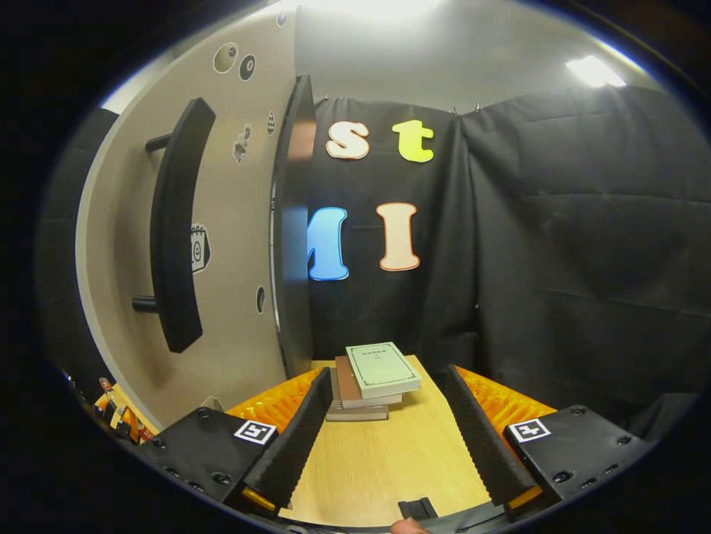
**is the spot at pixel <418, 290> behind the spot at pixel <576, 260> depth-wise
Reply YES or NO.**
YES

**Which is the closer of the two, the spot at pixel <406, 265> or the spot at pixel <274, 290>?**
the spot at pixel <274, 290>

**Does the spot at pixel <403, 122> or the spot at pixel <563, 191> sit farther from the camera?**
the spot at pixel <403, 122>

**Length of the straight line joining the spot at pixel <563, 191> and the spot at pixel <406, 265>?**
about 0.666 m

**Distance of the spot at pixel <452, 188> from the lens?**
about 0.871 m

